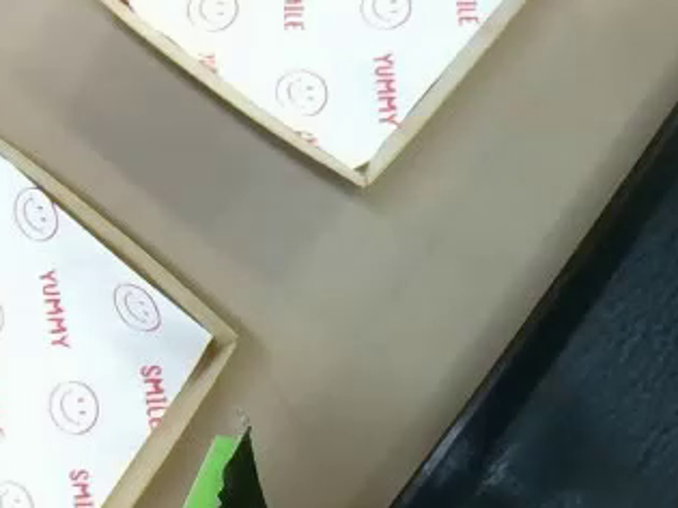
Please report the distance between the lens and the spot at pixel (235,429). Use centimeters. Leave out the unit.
24.9

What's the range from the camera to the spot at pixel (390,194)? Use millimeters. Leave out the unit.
259

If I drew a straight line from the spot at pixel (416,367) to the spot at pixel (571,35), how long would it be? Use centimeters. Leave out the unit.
13.1

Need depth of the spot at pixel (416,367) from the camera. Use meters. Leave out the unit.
0.251

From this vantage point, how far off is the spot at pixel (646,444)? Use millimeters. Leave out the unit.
240

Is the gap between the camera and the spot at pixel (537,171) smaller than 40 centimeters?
Yes.

